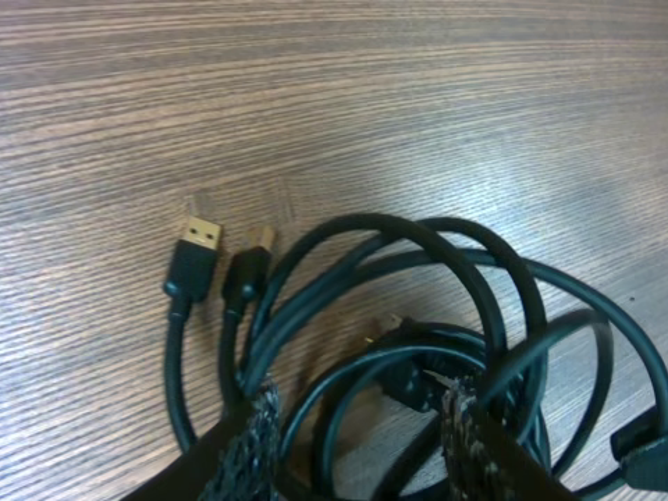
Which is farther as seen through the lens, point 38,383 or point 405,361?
point 405,361

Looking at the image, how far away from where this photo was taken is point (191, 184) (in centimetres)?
17.5

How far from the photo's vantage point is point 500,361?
0.124m

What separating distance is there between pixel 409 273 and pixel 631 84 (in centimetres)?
23.2

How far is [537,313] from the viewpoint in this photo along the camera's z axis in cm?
13.2

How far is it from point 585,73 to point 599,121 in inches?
1.29

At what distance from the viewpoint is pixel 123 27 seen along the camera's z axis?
16.9cm

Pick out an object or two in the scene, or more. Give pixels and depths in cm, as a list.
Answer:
- USB plug (196, 234): 17.3 cm
- smaller plug (249, 269): 17.0 cm

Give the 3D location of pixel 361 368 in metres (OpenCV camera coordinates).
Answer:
(0.011, 0.046, 0.174)

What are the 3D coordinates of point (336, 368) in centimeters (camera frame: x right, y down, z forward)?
(0.1, 4.5, 17.2)

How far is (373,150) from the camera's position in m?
0.210

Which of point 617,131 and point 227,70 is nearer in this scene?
point 227,70

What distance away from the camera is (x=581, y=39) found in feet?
0.916

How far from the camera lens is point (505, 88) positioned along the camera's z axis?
24.8 centimetres

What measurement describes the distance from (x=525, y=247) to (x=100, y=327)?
208 mm

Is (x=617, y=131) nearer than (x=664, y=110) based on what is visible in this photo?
Yes

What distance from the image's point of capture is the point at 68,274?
0.516ft

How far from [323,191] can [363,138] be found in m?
0.033
